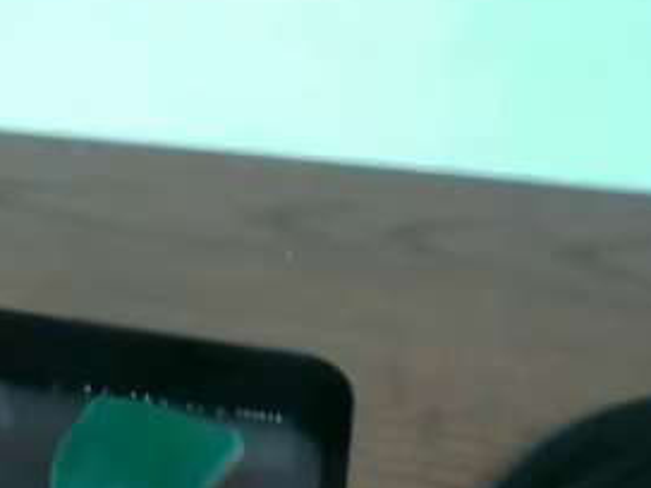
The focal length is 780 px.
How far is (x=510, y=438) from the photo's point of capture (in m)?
0.370

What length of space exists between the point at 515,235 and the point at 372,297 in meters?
0.129

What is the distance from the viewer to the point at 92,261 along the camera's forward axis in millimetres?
454

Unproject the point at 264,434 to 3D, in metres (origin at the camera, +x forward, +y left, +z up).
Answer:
(0.345, 0.028, -0.086)

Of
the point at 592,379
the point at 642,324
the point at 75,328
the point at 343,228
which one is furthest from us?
the point at 343,228

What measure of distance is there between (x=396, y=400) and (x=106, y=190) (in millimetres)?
262

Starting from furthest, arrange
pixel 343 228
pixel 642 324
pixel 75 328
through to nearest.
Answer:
pixel 343 228 > pixel 642 324 > pixel 75 328

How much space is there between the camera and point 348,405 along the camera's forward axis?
1.050 ft

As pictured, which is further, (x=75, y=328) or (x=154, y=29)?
(x=154, y=29)

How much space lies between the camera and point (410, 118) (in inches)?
22.63

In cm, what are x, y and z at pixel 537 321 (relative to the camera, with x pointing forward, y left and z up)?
(45.3, -11.7, -4.5)

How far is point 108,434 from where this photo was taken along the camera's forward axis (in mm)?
294

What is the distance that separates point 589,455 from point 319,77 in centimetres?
31.8

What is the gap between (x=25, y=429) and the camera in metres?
0.331

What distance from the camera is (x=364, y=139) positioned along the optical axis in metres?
0.584

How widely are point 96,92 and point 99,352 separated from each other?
284mm

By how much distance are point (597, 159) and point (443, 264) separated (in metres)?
0.170

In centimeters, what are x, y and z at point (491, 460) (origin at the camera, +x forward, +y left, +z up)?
(35.6, -7.4, -9.9)

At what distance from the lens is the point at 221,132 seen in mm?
582

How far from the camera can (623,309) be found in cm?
47.2

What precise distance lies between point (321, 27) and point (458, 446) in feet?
0.998

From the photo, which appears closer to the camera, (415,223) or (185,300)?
(185,300)

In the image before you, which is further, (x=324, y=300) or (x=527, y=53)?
(x=527, y=53)
